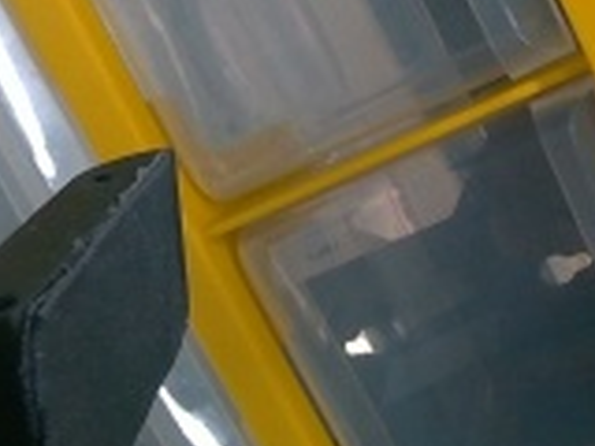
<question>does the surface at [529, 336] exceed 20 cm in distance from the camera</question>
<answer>Nope.</answer>
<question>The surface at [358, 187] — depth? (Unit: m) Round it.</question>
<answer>Seen from the camera, the surface at [358, 187] lies at a depth of 0.16 m.</answer>
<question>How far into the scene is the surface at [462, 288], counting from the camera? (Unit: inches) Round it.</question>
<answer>The surface at [462, 288] appears at a camera distance of 6 in.</answer>
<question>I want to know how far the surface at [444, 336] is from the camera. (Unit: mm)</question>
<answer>The camera is separated from the surface at [444, 336] by 166 mm.</answer>
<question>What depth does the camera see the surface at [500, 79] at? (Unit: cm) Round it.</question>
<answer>Measured from the camera, the surface at [500, 79] is 14 cm away.</answer>
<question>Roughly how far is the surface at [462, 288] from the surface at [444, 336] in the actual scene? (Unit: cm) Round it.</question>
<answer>The surface at [462, 288] and the surface at [444, 336] are 1 cm apart.</answer>
